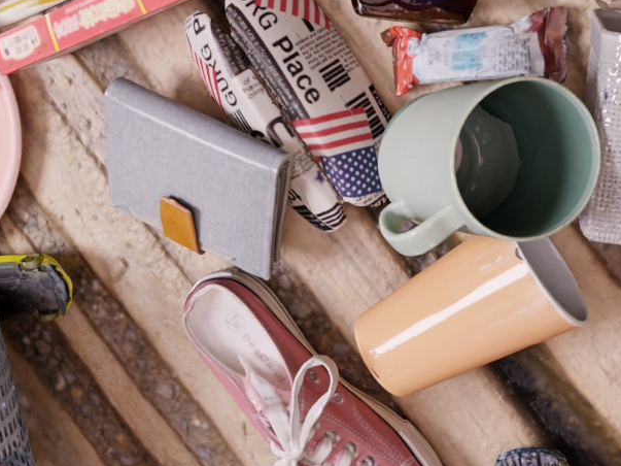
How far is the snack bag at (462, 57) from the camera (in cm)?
55.5
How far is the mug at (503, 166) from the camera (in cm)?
51.7
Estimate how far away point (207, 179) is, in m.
0.583
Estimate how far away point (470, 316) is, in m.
0.537
